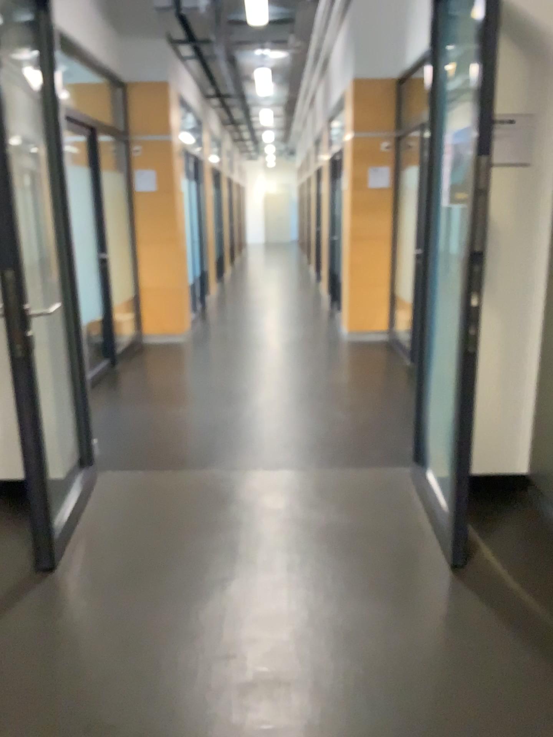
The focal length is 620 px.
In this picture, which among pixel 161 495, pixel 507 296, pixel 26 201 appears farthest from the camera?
pixel 161 495

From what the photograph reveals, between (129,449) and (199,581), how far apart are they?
4.88 feet

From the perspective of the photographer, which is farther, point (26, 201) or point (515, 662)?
point (26, 201)

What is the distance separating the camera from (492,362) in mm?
3080

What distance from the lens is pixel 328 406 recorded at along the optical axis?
4.52 m

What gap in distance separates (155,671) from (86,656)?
25 cm

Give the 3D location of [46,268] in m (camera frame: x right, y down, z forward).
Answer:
(-0.91, -0.39, 2.45)

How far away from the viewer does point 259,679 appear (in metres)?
1.94

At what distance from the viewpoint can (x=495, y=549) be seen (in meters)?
2.64

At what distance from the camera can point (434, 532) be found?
8.93ft

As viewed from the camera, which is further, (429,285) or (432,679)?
(429,285)

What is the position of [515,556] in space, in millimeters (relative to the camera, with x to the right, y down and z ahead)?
(989, 788, 2598)

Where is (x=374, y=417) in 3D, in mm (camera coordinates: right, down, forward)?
(664, 351, 4285)

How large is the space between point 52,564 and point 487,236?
2121 mm

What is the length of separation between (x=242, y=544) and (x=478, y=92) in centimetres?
198

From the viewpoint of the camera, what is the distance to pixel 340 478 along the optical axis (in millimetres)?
3361

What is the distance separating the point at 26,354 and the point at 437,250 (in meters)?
1.80

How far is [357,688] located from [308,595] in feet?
1.56

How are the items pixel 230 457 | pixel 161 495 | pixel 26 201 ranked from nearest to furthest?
pixel 26 201 → pixel 161 495 → pixel 230 457

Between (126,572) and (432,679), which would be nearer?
(432,679)

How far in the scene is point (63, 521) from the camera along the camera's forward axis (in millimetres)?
2781

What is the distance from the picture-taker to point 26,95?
219 centimetres

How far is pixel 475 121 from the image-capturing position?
6.96ft
